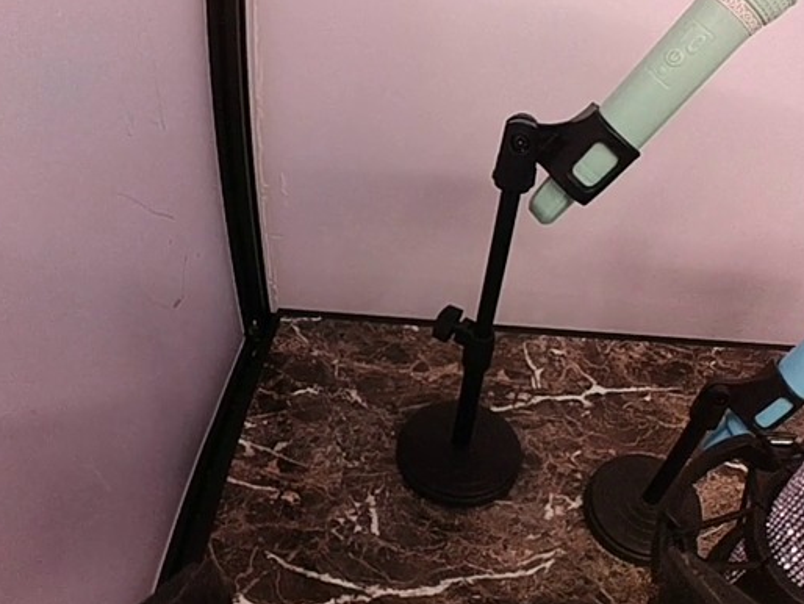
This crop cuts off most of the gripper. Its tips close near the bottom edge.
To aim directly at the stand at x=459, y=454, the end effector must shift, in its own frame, down.
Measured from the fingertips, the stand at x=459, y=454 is 37.1 cm away.
